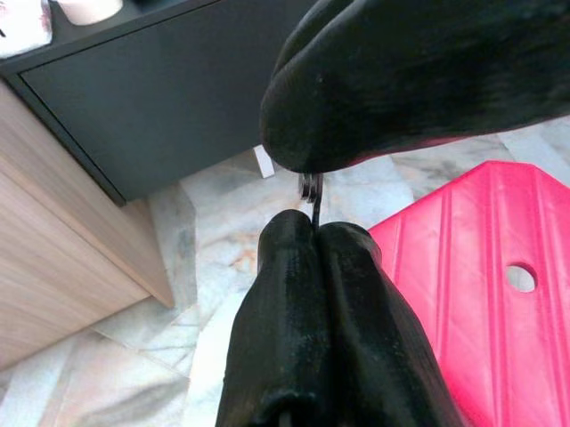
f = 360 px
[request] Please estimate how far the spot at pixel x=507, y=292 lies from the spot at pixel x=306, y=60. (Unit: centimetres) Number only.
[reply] 36.7
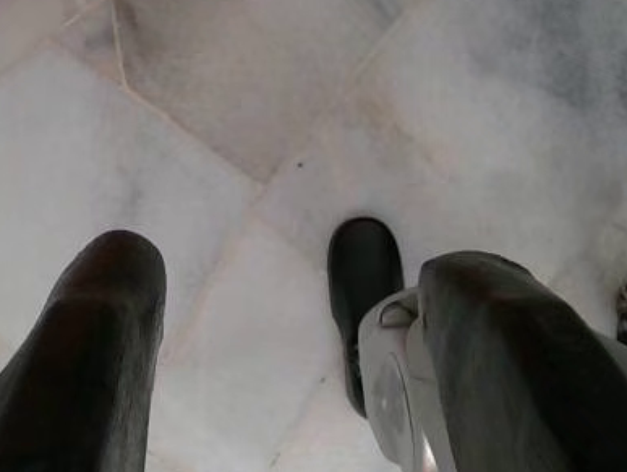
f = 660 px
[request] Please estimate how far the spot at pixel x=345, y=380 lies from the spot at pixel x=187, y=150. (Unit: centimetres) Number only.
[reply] 27.6
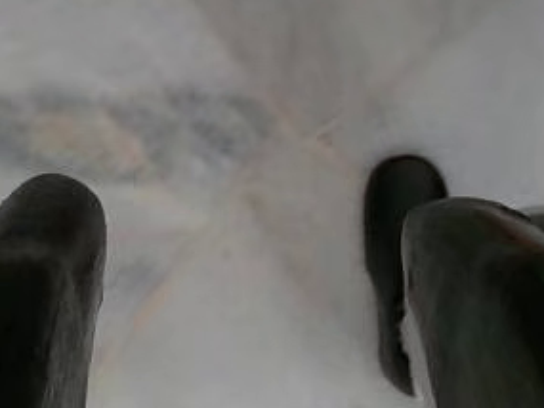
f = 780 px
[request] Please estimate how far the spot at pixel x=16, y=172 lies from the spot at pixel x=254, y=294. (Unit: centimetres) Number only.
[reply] 23.1
